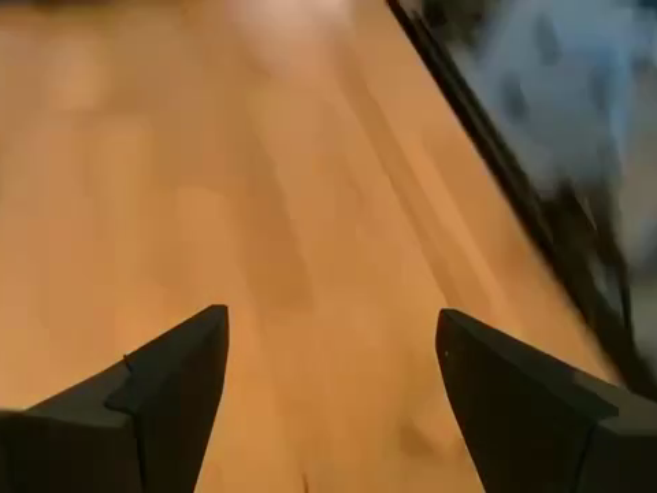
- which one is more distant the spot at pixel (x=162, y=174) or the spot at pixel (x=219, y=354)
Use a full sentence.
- Measured from the camera, the farther of the spot at pixel (x=162, y=174) and the spot at pixel (x=219, y=354) is the spot at pixel (x=162, y=174).
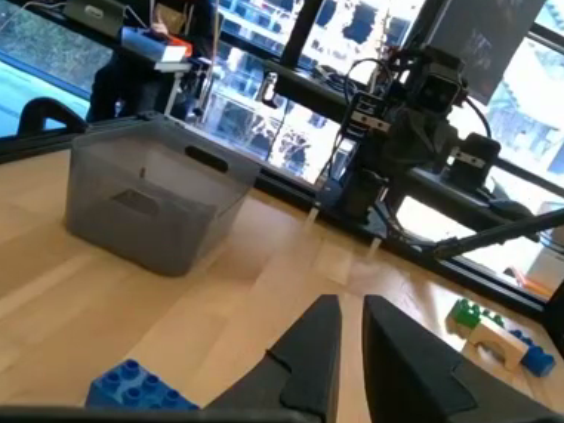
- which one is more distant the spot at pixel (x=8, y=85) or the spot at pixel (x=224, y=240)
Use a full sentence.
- Measured from the camera, the farther of the spot at pixel (x=8, y=85) and the spot at pixel (x=224, y=240) is the spot at pixel (x=8, y=85).
